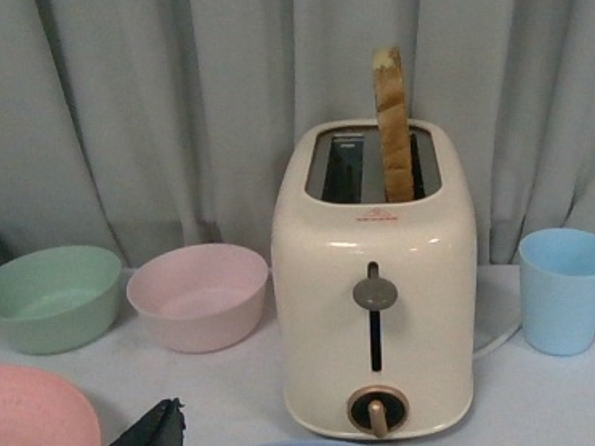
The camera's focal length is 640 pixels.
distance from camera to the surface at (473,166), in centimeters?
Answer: 52.8 cm
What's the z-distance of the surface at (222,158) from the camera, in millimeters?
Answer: 553 mm
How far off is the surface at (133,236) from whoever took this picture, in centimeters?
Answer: 61.7 cm
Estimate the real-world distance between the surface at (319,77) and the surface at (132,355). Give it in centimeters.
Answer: 27.0 cm
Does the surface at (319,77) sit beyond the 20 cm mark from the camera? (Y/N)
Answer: Y
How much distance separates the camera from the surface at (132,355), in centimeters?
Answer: 53.2 cm
